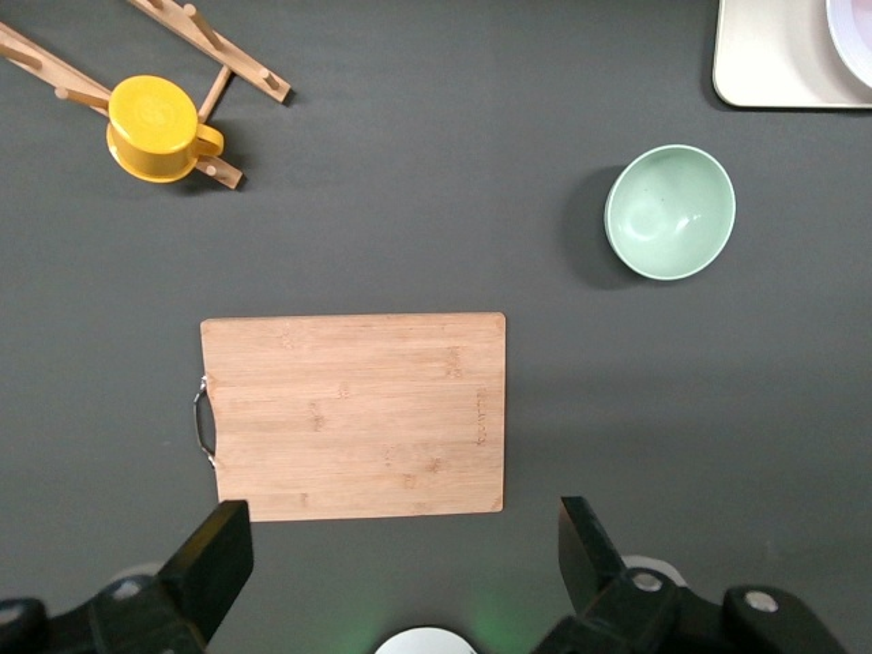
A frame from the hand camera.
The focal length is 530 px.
> Say someone nudges the pale green bowl located at (668, 213) straight away from the middle of the picture. Would it slide left or right?
right
> The pale green bowl located at (668, 213) would vanish from the frame earliest under a pan in which direction, left or right?
left
